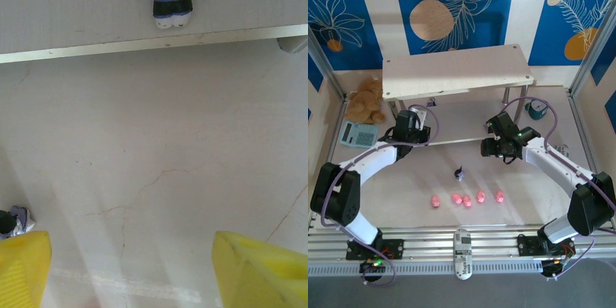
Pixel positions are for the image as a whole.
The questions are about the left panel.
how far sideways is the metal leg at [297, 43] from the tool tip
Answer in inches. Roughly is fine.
Roughly 5 in to the right for the metal leg at [297, 43].
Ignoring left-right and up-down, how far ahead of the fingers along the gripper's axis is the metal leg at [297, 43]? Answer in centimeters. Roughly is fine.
15 cm in the pointing direction.
